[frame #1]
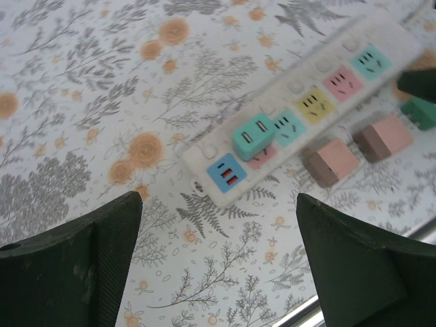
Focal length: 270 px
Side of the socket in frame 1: right.
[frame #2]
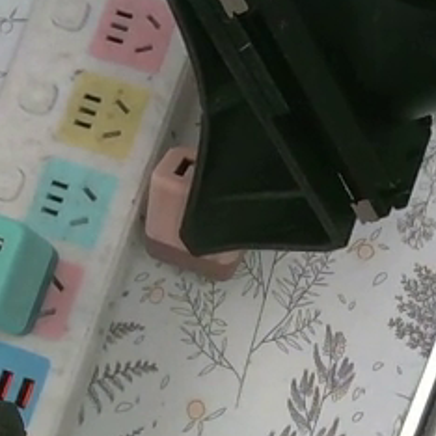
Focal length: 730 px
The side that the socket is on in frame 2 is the left.
